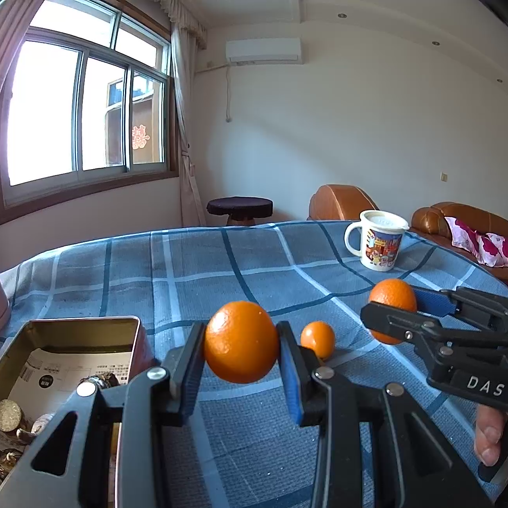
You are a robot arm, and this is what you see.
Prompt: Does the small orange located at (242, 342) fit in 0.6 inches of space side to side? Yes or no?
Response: No.

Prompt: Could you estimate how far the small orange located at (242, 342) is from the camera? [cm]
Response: 9.6 centimetres.

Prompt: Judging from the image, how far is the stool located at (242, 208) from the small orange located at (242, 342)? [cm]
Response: 198.3 centimetres.

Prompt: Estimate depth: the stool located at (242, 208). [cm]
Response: 200.6 centimetres.

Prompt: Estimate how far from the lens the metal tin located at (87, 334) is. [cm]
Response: 20.3 centimetres.

